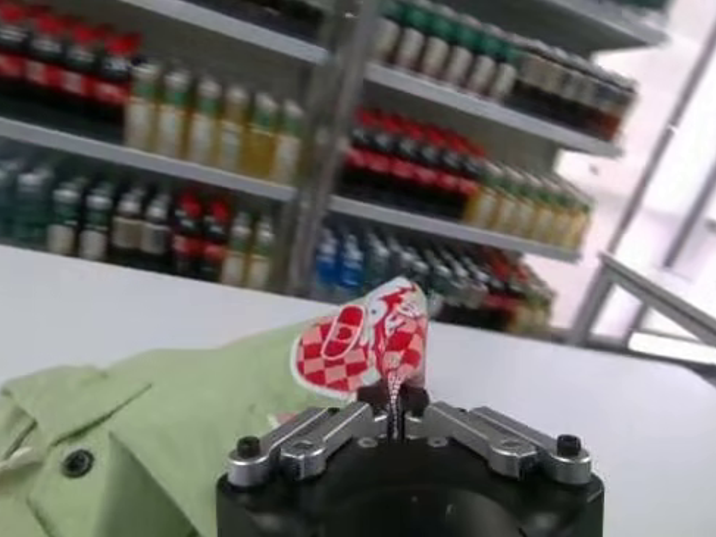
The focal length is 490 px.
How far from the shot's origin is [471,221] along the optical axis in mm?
1490

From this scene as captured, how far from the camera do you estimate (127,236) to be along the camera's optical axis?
127.0cm

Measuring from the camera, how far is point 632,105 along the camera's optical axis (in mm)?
1487

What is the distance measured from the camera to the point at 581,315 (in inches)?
58.82

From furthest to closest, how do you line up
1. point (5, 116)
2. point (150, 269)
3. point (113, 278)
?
point (150, 269) → point (5, 116) → point (113, 278)

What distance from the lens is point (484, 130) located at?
1.707 metres

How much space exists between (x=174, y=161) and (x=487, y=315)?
1.064 m

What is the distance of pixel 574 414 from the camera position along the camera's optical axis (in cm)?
50.5

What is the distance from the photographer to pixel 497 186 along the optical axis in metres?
1.467

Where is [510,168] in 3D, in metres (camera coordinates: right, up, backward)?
(0.509, 0.332, -1.612)

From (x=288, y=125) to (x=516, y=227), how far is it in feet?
2.512

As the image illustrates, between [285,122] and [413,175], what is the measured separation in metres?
0.386

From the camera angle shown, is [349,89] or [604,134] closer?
[349,89]

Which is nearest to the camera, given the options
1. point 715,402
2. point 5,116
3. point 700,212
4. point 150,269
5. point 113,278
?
point 113,278

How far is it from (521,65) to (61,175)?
1304 mm

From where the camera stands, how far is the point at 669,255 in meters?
2.468

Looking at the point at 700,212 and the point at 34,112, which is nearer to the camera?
the point at 34,112

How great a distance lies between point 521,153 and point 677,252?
1274 millimetres

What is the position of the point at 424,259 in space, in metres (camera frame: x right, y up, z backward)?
(0.220, 0.029, -1.609)

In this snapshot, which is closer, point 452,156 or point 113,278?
point 113,278

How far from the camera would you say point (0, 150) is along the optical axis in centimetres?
133.3

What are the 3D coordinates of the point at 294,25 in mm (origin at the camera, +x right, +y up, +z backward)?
(-160, 613, -1236)

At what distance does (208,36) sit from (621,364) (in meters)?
1.347
